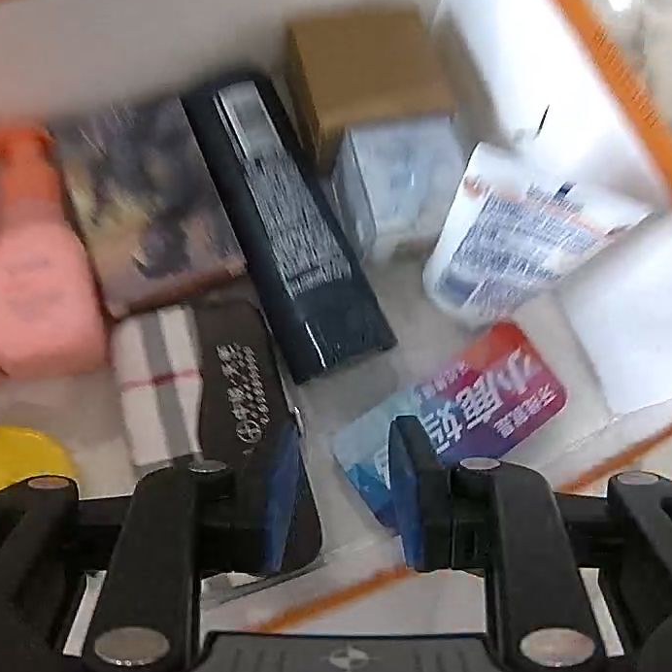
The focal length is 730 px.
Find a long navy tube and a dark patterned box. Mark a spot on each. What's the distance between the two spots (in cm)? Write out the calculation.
Long navy tube: pixel (291, 237), depth ≈ 23.4 cm
Dark patterned box: pixel (151, 208), depth ≈ 23.7 cm
Difference in the image plane ≈ 4.9 cm
Depth difference = 23.7 − 23.4 = 0.3 cm
Distance = √(difference in the image plane² + depth difference²) = √(4.9² + 0.3²) = 4.9 cm
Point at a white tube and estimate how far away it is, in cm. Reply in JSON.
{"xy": [524, 227], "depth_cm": 21.1}
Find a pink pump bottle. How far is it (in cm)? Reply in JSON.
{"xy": [34, 285], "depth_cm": 21.2}
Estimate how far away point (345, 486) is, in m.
0.24
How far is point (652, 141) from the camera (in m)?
0.20
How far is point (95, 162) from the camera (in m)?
0.24
